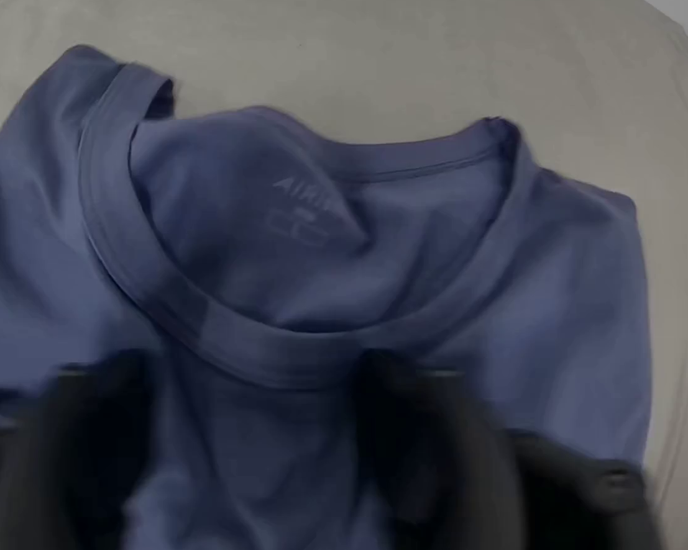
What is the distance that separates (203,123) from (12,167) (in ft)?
0.33

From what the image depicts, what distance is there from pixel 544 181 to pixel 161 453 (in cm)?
22.5

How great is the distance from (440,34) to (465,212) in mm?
115

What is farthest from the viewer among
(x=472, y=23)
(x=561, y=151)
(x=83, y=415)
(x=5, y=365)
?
(x=472, y=23)

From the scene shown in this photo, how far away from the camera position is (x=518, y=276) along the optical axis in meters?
0.16

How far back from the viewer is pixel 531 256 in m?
0.16

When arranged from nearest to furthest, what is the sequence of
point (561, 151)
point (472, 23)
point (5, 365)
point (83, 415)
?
point (83, 415) < point (5, 365) < point (561, 151) < point (472, 23)

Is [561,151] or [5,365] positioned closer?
[5,365]

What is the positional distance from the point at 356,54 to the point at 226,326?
145 millimetres

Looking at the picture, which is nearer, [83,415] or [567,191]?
[83,415]

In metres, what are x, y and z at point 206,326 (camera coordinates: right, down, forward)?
(-0.051, 0.021, 0.126)

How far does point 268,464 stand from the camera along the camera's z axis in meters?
0.13

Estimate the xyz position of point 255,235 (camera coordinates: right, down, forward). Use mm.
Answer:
(-36, -16, 139)

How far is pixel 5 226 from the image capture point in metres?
0.11

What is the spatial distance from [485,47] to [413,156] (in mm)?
102

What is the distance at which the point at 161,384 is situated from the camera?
11.8 cm

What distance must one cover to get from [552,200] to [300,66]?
0.502 ft

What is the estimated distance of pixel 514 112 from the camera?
0.564 ft

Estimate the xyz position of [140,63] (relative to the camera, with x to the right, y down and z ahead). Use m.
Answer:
(-0.096, -0.102, 0.128)

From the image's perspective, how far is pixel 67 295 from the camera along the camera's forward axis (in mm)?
115

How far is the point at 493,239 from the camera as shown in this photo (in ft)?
0.53

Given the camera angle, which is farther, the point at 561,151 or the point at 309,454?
the point at 561,151

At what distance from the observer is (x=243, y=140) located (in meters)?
0.14
